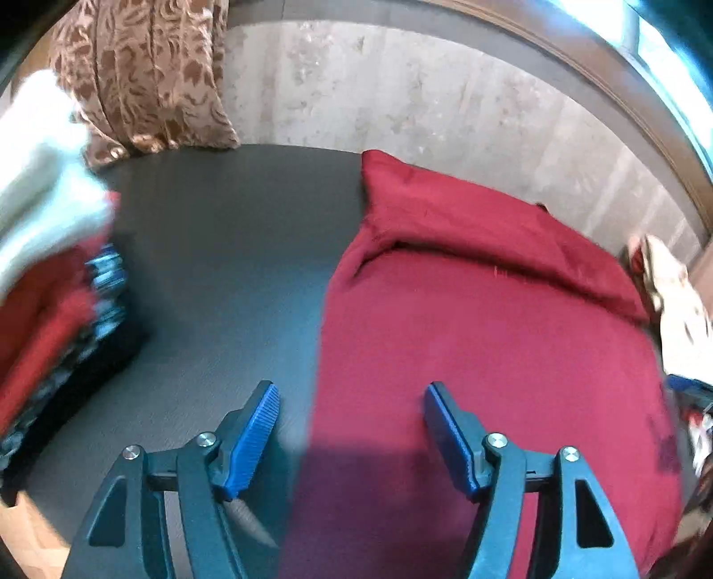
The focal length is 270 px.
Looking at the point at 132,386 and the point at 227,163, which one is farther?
the point at 227,163

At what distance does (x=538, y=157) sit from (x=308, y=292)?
0.467m

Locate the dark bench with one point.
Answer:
(223, 250)

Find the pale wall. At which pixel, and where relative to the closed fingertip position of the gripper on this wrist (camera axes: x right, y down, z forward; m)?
(401,98), offset (0.080, -0.366, 0.201)

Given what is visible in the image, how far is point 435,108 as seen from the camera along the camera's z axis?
334 millimetres

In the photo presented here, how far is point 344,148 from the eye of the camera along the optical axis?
0.415 m

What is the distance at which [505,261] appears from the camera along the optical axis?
0.272 meters

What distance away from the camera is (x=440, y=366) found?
0.602 feet

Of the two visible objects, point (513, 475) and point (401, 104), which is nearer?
point (513, 475)

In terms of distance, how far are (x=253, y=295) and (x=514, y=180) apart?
0.476 meters

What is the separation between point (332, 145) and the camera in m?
0.413

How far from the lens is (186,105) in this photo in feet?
0.904

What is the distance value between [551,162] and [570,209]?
117 mm

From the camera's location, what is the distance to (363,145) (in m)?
0.408

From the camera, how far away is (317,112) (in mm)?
366

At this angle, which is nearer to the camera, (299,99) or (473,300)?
(473,300)

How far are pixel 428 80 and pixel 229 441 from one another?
0.479 m

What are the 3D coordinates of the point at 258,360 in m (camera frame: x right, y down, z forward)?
(-0.061, 0.034, 0.173)

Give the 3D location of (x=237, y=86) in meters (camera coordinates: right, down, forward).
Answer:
(-0.194, -0.382, 0.323)
